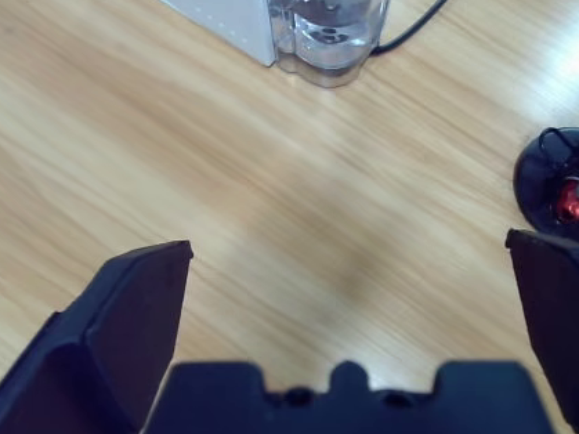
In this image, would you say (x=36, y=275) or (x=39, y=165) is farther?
(x=39, y=165)

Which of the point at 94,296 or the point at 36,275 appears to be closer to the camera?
the point at 94,296

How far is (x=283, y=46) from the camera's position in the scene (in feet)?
1.17

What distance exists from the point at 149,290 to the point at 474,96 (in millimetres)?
359

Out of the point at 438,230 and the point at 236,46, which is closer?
the point at 438,230

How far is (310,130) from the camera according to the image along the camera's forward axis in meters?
0.37

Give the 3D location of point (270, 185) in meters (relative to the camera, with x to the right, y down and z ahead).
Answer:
(-0.015, -0.025, 0.354)

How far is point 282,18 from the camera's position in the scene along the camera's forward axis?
1.075ft

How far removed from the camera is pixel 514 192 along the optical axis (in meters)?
0.34

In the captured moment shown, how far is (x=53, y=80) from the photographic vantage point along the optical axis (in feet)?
1.28

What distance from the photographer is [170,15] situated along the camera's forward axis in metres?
0.41

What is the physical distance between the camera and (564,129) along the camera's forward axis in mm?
347

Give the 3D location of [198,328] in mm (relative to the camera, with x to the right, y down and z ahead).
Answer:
(-70, 86, 321)

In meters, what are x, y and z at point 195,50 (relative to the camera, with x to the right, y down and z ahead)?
(-0.080, -0.145, 0.395)

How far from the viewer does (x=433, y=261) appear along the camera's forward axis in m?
0.33

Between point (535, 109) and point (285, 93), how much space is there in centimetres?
22.8

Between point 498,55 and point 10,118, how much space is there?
429mm

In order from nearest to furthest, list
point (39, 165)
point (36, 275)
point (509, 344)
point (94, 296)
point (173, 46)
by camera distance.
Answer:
point (94, 296) → point (509, 344) → point (36, 275) → point (39, 165) → point (173, 46)

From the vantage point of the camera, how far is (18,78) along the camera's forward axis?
0.39m

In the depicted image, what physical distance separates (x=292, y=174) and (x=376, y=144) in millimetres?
78

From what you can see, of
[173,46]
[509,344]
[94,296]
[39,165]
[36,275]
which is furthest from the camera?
[173,46]

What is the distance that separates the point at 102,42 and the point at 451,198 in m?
0.33

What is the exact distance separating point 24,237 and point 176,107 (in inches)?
6.22
